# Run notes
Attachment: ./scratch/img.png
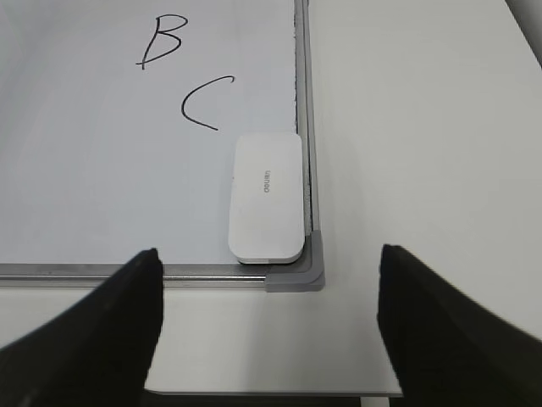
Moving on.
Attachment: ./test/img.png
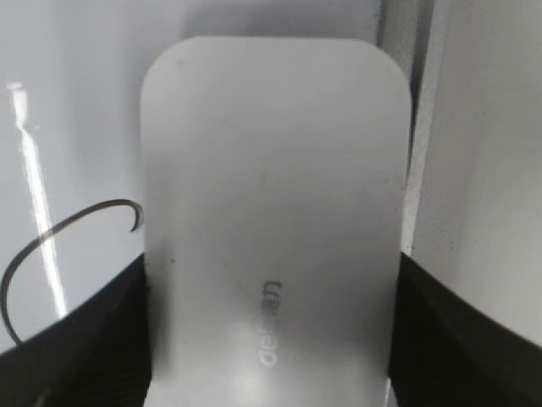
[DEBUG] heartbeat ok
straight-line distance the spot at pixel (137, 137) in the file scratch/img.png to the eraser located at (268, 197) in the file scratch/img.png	0.170 m.
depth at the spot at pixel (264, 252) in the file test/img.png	0.097 m.
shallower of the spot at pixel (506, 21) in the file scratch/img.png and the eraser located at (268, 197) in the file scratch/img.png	The eraser located at (268, 197) in the file scratch/img.png.
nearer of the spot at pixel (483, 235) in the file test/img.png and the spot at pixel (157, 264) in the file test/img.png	The spot at pixel (157, 264) in the file test/img.png.
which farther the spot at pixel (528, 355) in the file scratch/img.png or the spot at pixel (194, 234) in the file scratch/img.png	The spot at pixel (194, 234) in the file scratch/img.png.
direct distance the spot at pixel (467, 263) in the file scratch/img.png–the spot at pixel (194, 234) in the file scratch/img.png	0.228 m.
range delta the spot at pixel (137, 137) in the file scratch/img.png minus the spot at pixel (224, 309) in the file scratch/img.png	0.101 m.
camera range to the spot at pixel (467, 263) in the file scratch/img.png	0.339 m.
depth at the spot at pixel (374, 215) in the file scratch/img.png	0.370 m.
